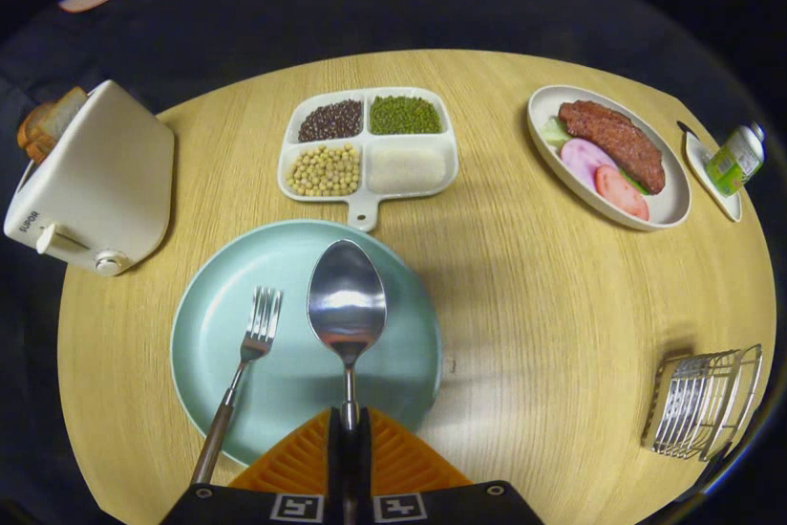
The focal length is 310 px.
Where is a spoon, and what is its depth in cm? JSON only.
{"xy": [345, 284], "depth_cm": 16.7}
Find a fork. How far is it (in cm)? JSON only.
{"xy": [264, 313], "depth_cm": 24.4}
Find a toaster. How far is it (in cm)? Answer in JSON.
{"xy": [90, 200], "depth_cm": 19.0}
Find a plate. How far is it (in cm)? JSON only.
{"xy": [293, 380], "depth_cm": 22.6}
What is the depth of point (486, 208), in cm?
23.7
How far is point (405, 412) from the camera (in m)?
0.19
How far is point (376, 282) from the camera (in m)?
0.17
